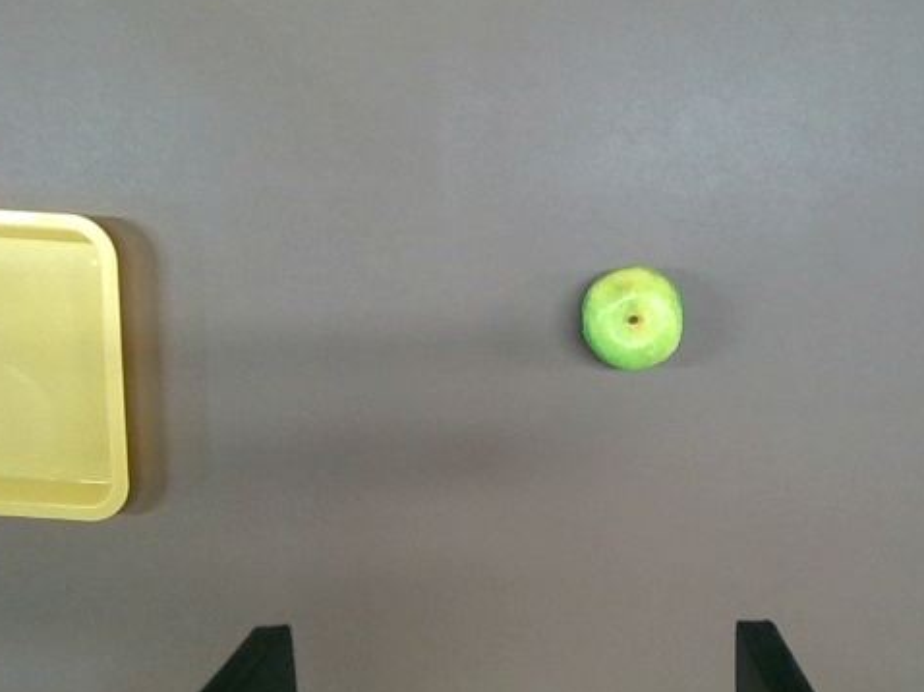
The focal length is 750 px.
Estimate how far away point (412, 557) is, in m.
0.68
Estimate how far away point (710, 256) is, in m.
0.62
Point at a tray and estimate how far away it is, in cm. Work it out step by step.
Location: (33, 408)
Endpoints: (35, 213), (35, 515)
Apparent span = 515 - 213 = 302 px
Real span ≈ 26.3 cm
Distance = focal length · real span / apparent span = 750 · 26.3 / 302 = 65.3 cm
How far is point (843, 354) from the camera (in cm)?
62.9
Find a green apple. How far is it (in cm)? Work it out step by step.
Location: (631, 308)
Endpoints: (632, 267), (632, 370)
Apparent span = 370 - 267 = 103 px
Real span ≈ 7.8 cm
Distance = focal length · real span / apparent span = 750 · 7.8 / 103 = 56.8 cm
